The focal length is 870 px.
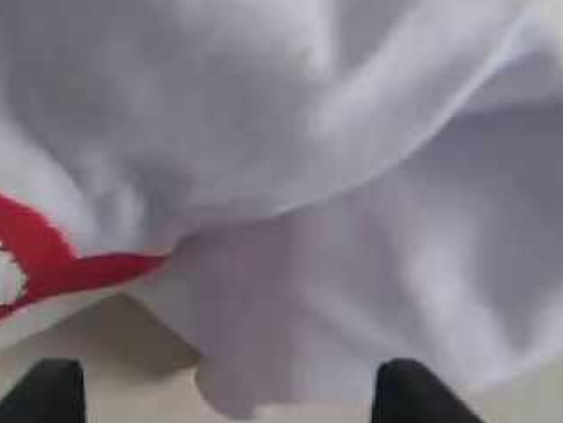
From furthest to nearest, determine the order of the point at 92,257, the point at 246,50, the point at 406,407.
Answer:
the point at 92,257, the point at 246,50, the point at 406,407

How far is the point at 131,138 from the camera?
0.176 meters

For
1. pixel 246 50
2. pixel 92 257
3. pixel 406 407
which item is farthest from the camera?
pixel 92 257

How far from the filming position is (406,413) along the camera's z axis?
10.3 cm

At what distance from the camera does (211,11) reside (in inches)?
6.40

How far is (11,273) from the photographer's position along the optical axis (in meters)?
0.190

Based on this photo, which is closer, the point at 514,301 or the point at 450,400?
the point at 450,400

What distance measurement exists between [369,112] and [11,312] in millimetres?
92

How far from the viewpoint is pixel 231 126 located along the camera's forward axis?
0.569 feet

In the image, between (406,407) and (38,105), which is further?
(38,105)

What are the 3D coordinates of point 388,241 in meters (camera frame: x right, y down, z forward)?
(0.025, 0.007, 0.208)

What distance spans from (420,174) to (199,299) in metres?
0.063

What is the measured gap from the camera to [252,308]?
0.706 ft

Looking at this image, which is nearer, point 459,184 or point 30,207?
point 30,207

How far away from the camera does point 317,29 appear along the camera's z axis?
0.562ft

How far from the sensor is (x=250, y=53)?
0.545ft

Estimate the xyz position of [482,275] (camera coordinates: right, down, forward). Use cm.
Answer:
(4.9, 1.5, 21.8)

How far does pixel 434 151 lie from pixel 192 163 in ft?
0.219

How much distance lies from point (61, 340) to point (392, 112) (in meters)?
0.126

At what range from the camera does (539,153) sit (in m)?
0.220

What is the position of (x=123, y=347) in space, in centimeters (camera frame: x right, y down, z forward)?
(-4.7, 4.1, 26.0)

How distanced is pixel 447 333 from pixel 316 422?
0.099 metres

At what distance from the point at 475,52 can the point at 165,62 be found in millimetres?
66
